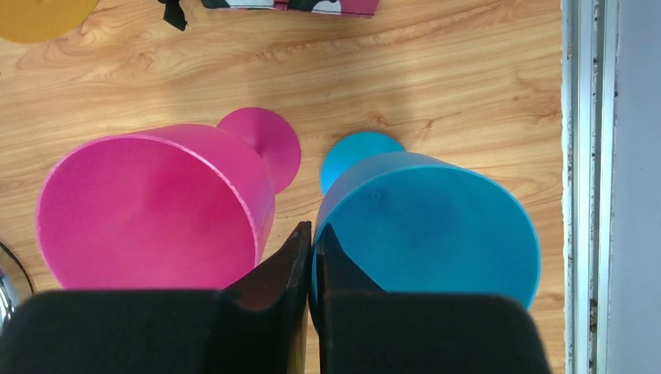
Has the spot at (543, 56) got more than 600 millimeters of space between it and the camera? No
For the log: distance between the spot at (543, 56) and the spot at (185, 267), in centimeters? 28.1 centimeters
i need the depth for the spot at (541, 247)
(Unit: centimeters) 30.0 centimeters
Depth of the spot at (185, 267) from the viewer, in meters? 0.178 meters
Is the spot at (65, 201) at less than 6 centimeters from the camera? No
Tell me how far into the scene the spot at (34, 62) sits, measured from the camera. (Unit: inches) 10.7 inches
